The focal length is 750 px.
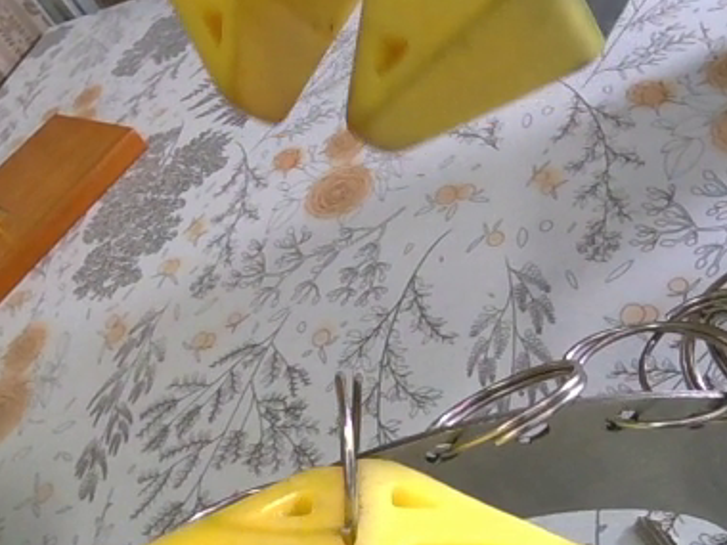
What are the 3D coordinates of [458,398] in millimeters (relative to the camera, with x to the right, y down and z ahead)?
(36, 48, 289)

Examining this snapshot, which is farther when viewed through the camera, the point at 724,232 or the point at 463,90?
the point at 724,232

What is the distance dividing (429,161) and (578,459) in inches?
10.83

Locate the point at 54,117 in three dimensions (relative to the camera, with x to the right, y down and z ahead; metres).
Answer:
(-0.247, -0.124, 0.579)

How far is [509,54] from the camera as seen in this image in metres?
0.103

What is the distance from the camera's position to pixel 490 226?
34.0 cm

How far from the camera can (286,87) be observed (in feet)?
0.431

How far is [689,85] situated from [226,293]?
24.6 cm

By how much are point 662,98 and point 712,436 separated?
264mm

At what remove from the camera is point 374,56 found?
0.341 ft

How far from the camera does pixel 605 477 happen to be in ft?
0.423

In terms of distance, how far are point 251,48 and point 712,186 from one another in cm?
24.3

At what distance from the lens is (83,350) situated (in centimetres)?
40.1

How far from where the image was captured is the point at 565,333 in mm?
289

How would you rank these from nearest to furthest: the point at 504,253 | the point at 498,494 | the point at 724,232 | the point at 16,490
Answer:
the point at 498,494, the point at 724,232, the point at 504,253, the point at 16,490

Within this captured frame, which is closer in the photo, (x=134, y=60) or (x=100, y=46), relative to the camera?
(x=134, y=60)

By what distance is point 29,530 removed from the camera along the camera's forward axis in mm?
334
